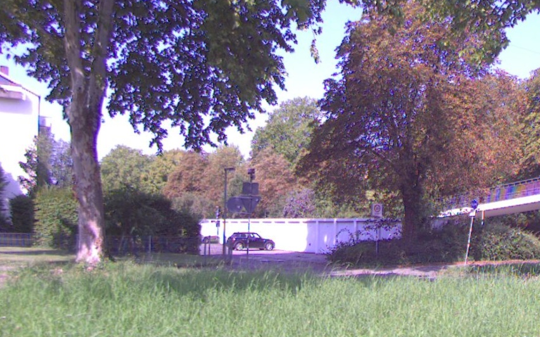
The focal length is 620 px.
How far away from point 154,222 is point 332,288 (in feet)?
90.4

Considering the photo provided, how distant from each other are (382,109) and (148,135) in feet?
32.4

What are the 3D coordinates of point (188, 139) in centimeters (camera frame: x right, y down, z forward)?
(-308, -106, 2552)

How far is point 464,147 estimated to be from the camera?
30.4 m

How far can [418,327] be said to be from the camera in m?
5.57

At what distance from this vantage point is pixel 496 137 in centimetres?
2846

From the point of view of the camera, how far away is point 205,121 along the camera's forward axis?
26.5 metres

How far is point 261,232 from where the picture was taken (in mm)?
56211

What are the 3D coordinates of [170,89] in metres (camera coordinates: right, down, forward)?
(-3.49, -2.73, 24.08)

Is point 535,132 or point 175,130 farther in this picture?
point 535,132

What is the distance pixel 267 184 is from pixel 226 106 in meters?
54.3

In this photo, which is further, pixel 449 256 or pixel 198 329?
pixel 449 256

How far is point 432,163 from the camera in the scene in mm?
29006

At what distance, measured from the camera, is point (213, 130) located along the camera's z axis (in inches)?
1029

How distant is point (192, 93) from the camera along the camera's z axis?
25.2 meters

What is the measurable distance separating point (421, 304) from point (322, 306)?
157 cm

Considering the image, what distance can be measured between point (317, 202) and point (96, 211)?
140 feet

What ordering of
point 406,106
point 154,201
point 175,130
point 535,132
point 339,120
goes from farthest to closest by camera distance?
1. point 535,132
2. point 154,201
3. point 406,106
4. point 339,120
5. point 175,130

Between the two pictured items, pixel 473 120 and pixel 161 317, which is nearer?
pixel 161 317

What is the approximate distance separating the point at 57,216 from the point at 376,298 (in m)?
28.1

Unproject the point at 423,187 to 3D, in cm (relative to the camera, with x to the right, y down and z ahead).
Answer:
(722, 80, 2876)

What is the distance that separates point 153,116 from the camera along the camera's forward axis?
23.7 meters

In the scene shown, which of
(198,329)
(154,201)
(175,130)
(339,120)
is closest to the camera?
(198,329)
